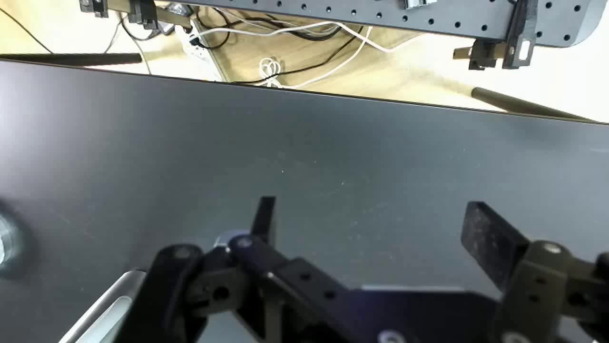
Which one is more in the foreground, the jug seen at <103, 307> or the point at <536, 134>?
point at <536, 134>
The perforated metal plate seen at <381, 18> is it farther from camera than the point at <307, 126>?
no
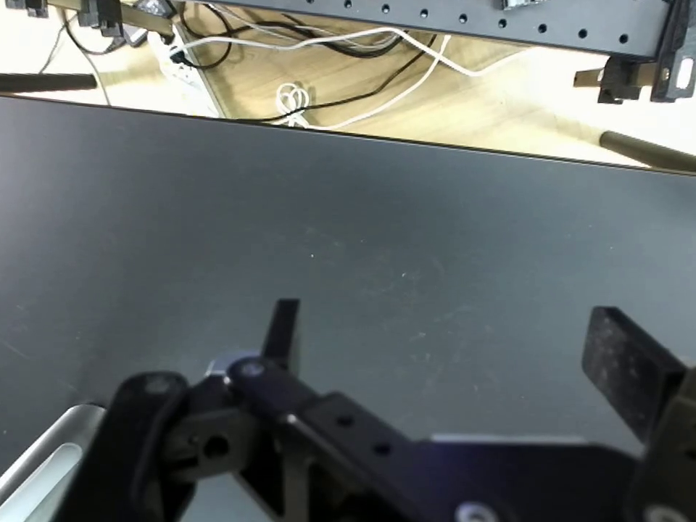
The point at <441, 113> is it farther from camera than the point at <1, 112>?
yes
